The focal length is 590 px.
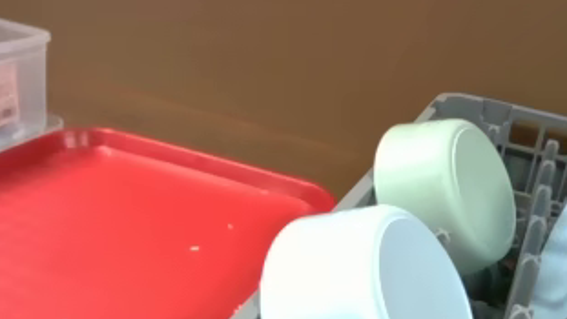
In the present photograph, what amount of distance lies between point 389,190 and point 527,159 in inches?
10.17

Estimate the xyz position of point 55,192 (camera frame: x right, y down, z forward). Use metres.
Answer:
(-0.189, 0.028, 0.537)

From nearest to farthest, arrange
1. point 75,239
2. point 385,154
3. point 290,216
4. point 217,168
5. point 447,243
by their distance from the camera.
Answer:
point 447,243 < point 385,154 < point 75,239 < point 290,216 < point 217,168

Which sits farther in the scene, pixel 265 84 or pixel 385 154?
pixel 265 84

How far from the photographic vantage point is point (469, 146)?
37.0 cm

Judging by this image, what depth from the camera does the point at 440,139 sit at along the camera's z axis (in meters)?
0.362

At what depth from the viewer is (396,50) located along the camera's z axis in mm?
607

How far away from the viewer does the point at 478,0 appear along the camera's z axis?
55.0 centimetres

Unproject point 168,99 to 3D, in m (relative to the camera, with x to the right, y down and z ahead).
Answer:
(-0.138, -0.074, 0.772)

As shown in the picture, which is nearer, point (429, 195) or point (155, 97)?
point (429, 195)

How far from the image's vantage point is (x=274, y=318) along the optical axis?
0.243 meters

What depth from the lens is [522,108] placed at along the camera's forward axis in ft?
1.777

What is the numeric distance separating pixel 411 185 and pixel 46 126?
17.01 inches

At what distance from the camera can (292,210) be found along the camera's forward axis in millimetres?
529

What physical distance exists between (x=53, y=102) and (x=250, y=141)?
0.238 m

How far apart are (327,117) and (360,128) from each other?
0.041 metres

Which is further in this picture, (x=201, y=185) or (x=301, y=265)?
(x=201, y=185)

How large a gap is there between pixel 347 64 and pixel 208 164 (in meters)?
0.185

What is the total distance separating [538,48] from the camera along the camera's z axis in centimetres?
53.8

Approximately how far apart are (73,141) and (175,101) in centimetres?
17.6

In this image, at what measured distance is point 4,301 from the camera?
0.402 m

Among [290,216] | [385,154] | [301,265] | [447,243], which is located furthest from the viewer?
[290,216]

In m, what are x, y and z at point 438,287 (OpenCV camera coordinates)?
(0.075, 0.061, 0.275)
